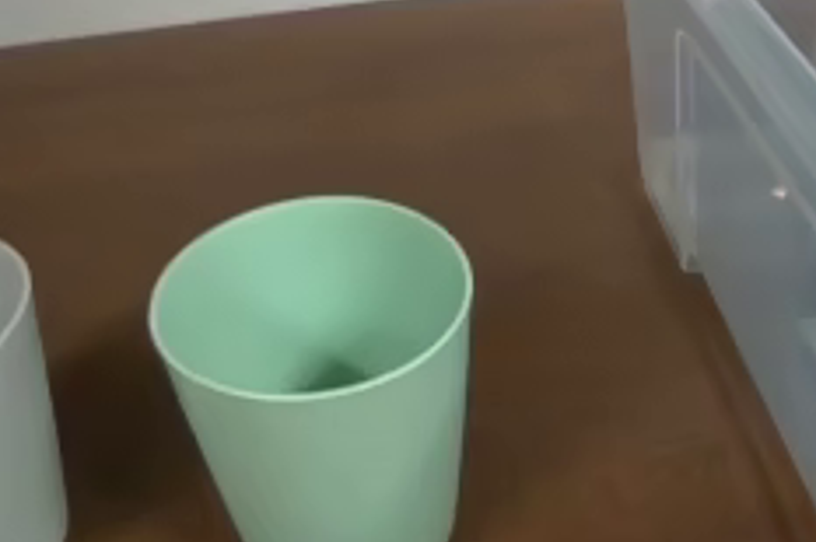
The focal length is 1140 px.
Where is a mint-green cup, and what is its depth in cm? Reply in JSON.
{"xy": [316, 295], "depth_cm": 31.5}
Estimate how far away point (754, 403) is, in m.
0.34
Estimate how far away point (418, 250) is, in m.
0.29
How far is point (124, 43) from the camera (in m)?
0.61
